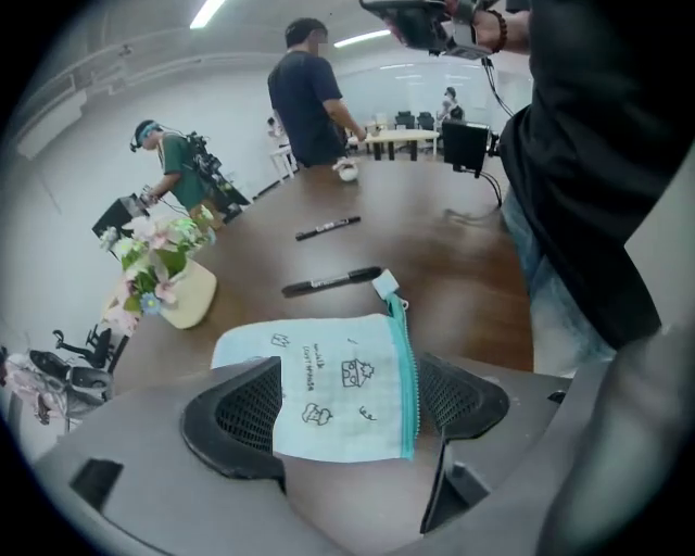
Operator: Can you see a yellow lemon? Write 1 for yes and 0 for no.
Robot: 0
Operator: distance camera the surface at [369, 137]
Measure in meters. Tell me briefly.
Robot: Roughly 1.309 m.
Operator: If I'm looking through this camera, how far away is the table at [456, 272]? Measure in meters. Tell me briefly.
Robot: Approximately 0.216 m.
